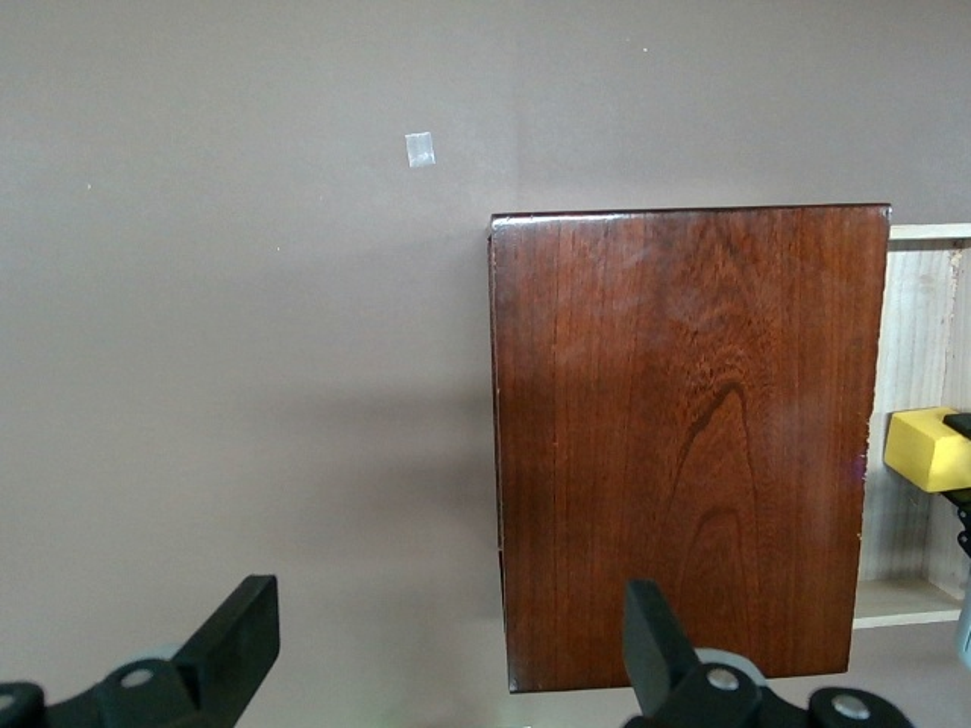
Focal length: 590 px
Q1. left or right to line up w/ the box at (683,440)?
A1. Right

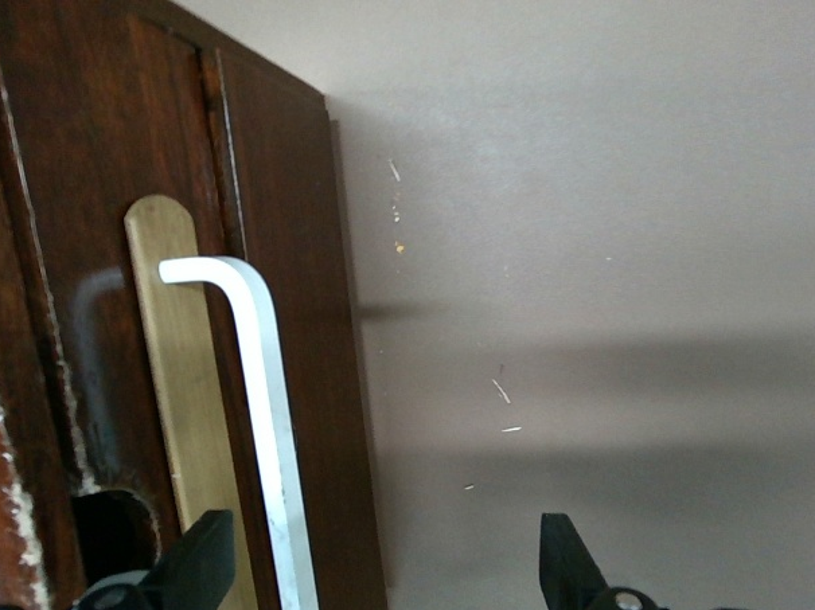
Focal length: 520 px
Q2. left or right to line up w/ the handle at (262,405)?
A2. Left

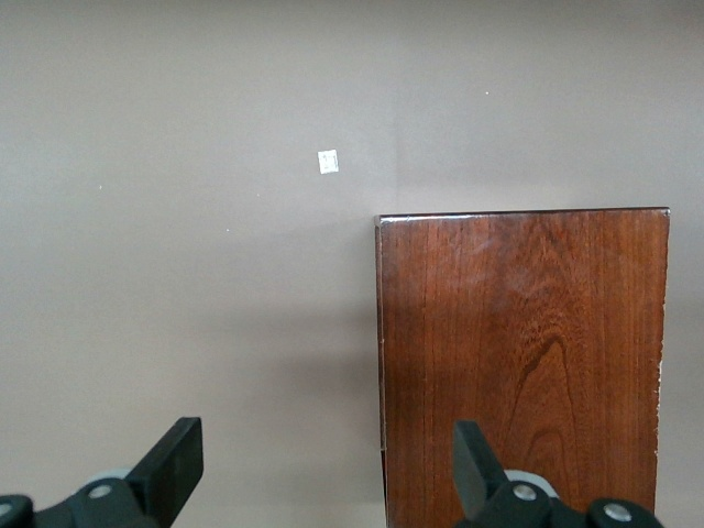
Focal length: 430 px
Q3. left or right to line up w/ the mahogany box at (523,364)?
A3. Right

